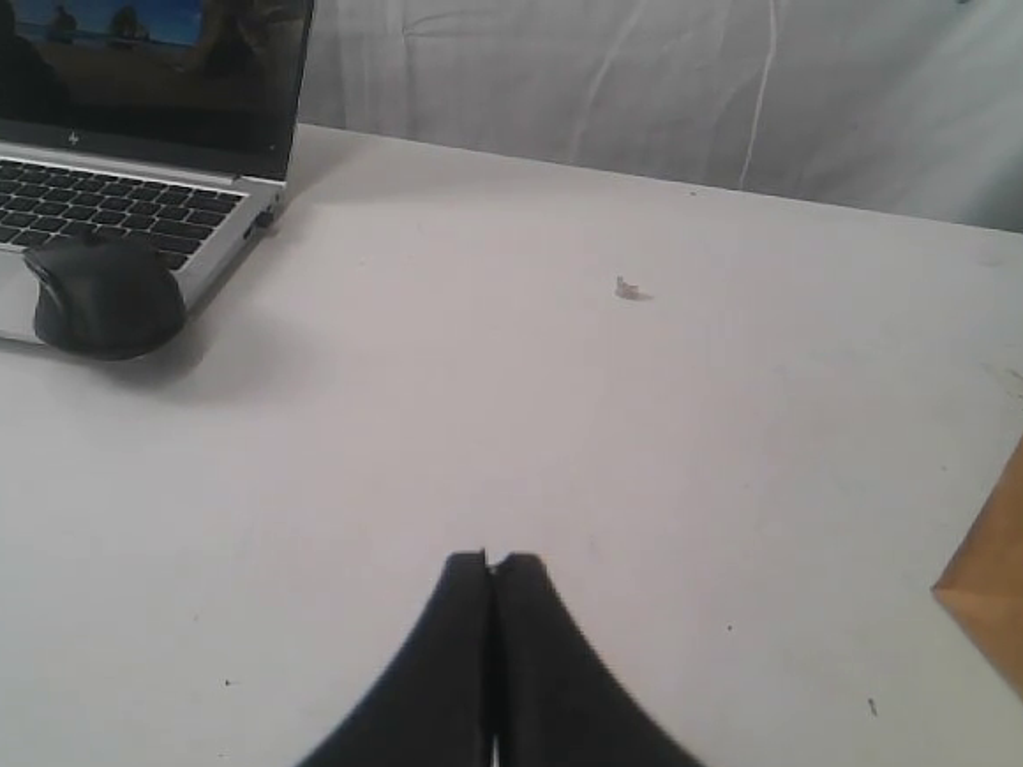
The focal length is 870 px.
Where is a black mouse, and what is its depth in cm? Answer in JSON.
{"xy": [103, 297], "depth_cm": 42.1}
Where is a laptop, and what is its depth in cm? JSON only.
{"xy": [99, 159], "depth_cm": 60.4}
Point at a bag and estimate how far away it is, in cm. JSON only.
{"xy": [1006, 602], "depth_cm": 34.0}
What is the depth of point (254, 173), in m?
0.604
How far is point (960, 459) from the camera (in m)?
0.448
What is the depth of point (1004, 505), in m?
0.339
